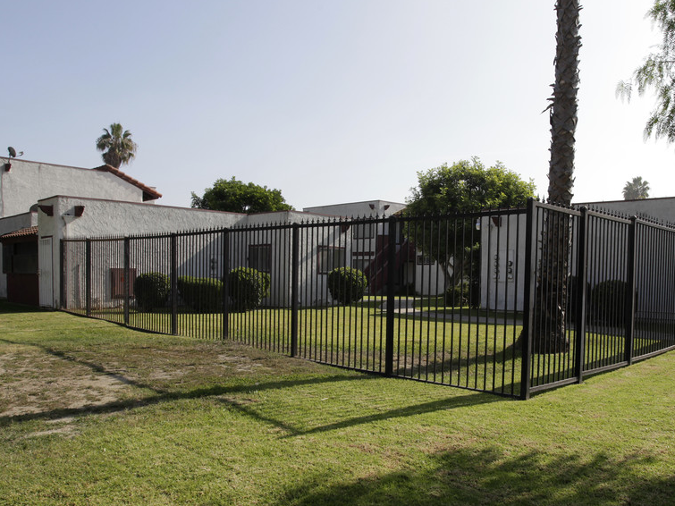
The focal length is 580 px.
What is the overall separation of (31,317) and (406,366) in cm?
1285

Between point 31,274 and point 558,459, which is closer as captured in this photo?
point 558,459

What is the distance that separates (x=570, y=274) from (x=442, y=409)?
3631 millimetres

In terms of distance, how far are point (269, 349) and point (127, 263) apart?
5373 millimetres

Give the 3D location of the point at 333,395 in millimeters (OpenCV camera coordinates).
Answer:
(-21, 1605, 6691)

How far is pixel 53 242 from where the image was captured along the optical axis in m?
19.6

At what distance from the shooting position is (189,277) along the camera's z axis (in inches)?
727

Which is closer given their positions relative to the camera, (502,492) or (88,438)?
(502,492)

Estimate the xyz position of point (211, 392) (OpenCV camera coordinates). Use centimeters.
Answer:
(-141, 159, 692)

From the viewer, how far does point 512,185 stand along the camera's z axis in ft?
84.1

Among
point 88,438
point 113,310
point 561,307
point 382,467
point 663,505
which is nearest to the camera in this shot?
point 663,505

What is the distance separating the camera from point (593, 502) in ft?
12.1

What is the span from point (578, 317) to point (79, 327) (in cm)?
1139

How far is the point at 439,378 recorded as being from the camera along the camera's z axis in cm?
773

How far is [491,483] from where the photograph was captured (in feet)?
13.2

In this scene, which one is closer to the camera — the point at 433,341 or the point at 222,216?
the point at 433,341

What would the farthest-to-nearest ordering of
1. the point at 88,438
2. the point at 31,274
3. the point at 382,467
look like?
the point at 31,274
the point at 88,438
the point at 382,467

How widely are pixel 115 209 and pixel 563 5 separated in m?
16.5

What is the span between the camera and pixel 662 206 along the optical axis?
1759 cm

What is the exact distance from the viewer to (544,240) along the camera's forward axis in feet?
24.9

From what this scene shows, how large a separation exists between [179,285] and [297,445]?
43.3 feet

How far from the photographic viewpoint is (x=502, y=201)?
82.1 feet

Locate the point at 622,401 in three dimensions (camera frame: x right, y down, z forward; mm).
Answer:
(3201, 1671, 6314)
